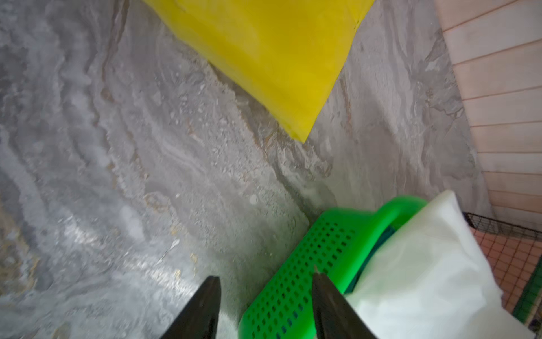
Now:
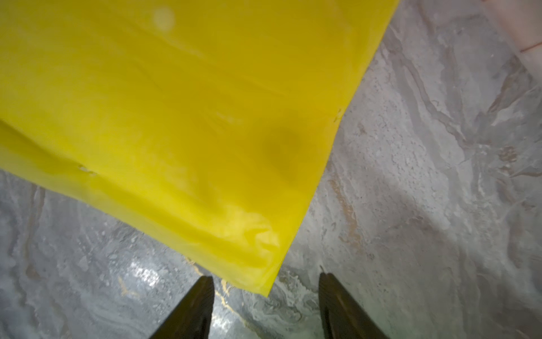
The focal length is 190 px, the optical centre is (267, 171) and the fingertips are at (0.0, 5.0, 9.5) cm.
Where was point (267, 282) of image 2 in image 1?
[307, 127]
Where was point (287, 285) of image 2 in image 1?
[306, 152]
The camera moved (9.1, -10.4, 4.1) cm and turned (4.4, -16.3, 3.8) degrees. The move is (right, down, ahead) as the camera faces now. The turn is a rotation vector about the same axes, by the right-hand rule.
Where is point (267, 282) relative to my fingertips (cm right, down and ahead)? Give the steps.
Match in image 1: (307, 127)
Lens distortion: small
Without the rotation = (307, 127) rotated by (-4.4, 16.3, -3.8) degrees = (365, 134)
Disparity in y = 134 - 282 = -148 px
Pixels from centre = 134 - 171 = -37 px
Depth = (focal length * move down - pixels from centre * move ahead) / disparity = (190 * (-10.4) - (-37) * 4.1) / (-148) = (-1976 - (-151.7)) / (-148) = -1824.3 / (-148) = 12.3 cm
Right of the camera ~ 0.0 cm
Down from the camera ~ 6.7 cm
From the fingertips = (right, down, depth) - fingertips = (0.0, 6.7, 12.3) - (0.0, 5.0, 9.5) = (0.0, 1.7, 2.8) cm
Between the fingers? no
